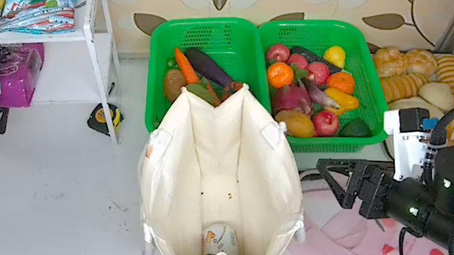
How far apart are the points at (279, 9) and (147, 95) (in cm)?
40.3
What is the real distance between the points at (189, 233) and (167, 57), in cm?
47.5
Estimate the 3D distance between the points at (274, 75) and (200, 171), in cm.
28.6
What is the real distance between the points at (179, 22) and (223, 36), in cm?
12.0
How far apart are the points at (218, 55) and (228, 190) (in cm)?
38.7
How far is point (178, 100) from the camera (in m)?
0.767
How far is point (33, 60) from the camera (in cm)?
93.7
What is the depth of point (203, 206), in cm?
94.8
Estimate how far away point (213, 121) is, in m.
0.788
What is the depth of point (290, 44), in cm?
120.1
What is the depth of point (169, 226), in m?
0.802
